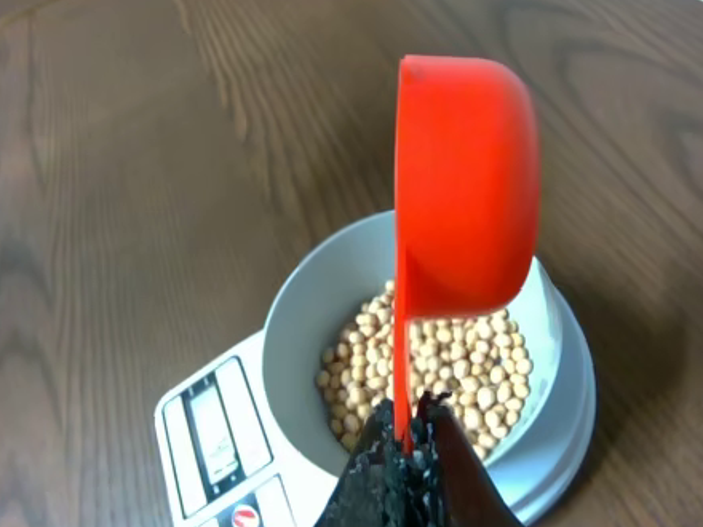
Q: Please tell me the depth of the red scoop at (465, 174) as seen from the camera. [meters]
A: Estimated at 0.103 m.
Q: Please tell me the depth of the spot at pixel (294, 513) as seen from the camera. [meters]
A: The camera is 0.240 m from the spot at pixel (294, 513).
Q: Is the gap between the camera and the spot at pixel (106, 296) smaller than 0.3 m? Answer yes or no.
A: no
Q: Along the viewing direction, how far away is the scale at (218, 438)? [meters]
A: It's 0.280 m away.
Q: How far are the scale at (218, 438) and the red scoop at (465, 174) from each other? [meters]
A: Looks like 0.228 m.
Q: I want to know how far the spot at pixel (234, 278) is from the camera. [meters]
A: It's about 0.365 m away.
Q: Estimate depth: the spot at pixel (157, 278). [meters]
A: I'd estimate 0.390 m.
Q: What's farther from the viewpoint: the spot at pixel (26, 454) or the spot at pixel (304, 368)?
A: The spot at pixel (26, 454) is deeper.
